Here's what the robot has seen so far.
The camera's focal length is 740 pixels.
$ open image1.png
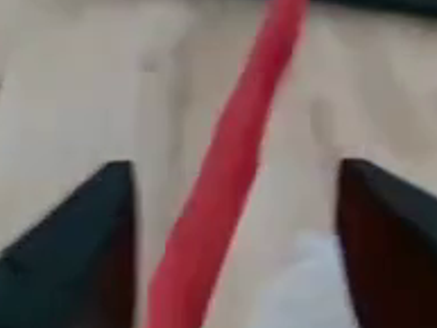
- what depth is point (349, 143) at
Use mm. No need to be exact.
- Roughly 517 millimeters
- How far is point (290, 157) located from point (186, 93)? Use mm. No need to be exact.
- Roughly 91 millimeters
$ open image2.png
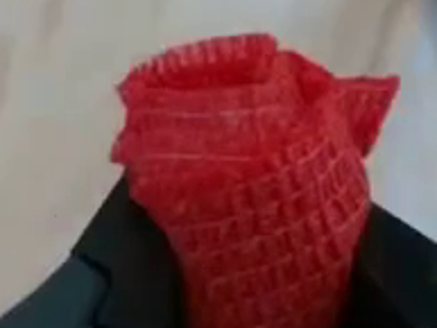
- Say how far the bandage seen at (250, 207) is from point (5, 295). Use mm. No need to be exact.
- Roughly 221 millimeters
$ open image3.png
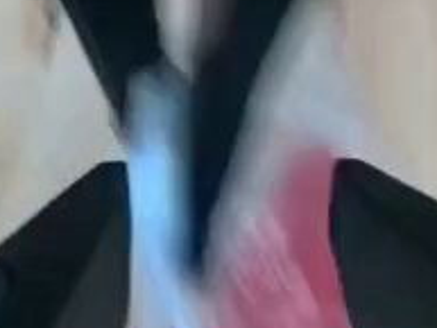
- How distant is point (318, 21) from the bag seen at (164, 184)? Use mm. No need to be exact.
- Roughly 226 millimeters
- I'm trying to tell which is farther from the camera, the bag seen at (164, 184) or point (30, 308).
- The bag seen at (164, 184)
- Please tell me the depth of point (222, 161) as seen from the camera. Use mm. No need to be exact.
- Roughly 146 millimeters
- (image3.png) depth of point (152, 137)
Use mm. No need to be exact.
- Roughly 143 millimeters
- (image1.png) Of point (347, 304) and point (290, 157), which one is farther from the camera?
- Point (290, 157)
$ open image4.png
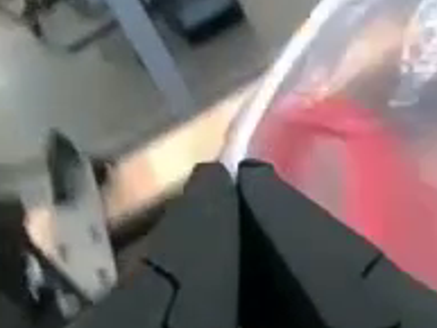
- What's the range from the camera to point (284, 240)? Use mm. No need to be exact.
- Roughly 81 millimeters
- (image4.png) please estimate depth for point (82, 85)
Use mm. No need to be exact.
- Roughly 2692 millimeters
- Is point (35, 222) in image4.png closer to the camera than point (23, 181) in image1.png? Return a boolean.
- False
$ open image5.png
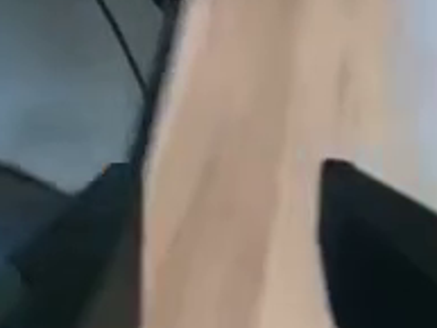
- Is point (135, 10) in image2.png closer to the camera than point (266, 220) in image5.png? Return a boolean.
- True
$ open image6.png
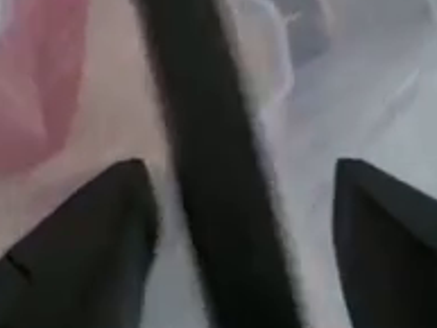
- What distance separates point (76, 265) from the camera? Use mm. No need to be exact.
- Roughly 73 millimeters
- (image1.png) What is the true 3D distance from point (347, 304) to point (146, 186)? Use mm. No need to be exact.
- Roughly 132 millimeters
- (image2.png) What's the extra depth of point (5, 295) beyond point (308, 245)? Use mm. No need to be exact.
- Roughly 200 millimeters
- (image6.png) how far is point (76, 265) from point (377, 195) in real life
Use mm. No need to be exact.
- Roughly 40 millimeters
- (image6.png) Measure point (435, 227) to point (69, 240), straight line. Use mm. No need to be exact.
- Roughly 41 millimeters
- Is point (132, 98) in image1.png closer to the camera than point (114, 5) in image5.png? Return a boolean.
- True
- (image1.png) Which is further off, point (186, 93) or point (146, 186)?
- Point (186, 93)
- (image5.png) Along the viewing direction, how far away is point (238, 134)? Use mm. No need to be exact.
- Roughly 468 millimeters
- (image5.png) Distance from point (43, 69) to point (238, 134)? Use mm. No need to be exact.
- Roughly 1390 millimeters
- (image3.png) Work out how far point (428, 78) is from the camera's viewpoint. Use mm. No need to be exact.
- Roughly 346 millimeters
